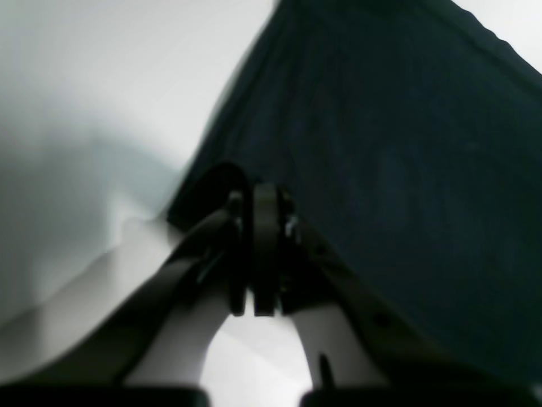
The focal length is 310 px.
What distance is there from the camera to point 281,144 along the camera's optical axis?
22.1 centimetres

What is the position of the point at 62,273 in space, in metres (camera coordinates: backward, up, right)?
(-0.159, -0.038, -0.112)

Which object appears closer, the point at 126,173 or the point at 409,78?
the point at 126,173

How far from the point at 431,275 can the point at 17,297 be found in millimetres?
254

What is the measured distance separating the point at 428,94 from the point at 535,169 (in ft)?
0.429

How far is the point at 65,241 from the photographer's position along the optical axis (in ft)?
0.531

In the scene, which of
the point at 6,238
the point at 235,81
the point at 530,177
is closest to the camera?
the point at 6,238

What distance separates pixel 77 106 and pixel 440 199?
0.257 m

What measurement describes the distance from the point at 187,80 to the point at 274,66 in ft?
0.216

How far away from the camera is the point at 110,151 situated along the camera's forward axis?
7.01 inches

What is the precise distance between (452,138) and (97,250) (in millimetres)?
294

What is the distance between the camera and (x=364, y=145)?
0.245m

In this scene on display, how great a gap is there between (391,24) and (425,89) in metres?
0.067

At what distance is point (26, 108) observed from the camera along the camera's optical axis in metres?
0.166

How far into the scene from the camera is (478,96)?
0.301 meters

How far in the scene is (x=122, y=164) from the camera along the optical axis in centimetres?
17.9

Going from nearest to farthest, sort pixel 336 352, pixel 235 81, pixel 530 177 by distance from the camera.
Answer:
pixel 336 352, pixel 235 81, pixel 530 177

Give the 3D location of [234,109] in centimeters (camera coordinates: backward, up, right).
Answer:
(-21.1, 6.4, -2.6)

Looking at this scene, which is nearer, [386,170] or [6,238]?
[6,238]

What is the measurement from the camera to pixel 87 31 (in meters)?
0.185

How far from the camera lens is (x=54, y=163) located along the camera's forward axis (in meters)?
0.167

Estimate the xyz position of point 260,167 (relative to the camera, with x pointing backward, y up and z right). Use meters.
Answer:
(-0.212, 0.025, -0.008)

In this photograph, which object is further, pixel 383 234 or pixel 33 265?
pixel 383 234
